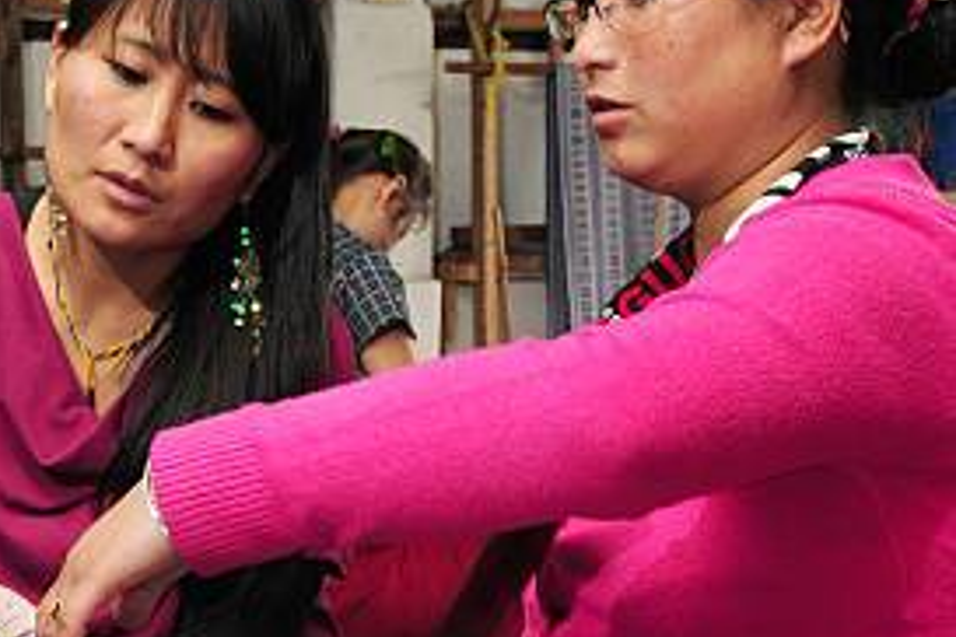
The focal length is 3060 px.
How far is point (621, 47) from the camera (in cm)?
181.6
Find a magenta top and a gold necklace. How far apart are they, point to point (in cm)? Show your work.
Magenta top: at (26, 442), depth ≈ 215.3 cm
Gold necklace: at (75, 334), depth ≈ 219.0 cm
Difference across the image ≈ 8.5 cm
Depth difference = 219.0 - 215.3 = 3.7 cm
Distance = √(difference across the image² + depth difference²) = √(8.5² + 3.7²) = 9.3 cm
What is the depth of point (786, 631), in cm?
173.4
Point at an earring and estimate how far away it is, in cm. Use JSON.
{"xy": [246, 288], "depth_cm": 218.4}
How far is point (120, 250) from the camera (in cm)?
217.2
